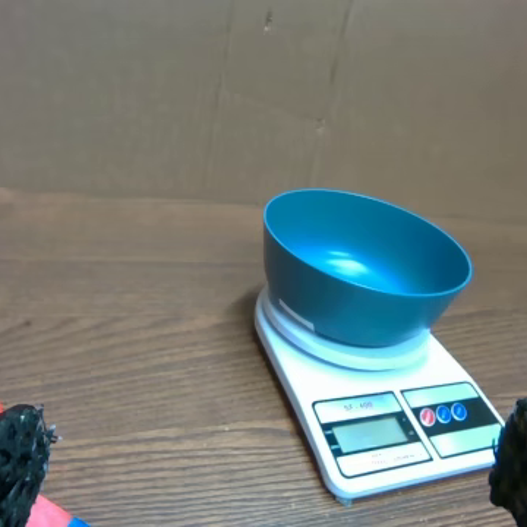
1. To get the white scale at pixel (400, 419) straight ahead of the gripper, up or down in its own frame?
down
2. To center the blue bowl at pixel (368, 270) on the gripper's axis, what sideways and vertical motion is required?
8.3 cm right; 13.0 cm down
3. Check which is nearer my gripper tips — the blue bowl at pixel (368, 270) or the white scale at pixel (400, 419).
white scale
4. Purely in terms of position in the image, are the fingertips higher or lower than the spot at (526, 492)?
higher
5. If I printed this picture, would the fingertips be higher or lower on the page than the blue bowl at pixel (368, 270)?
lower
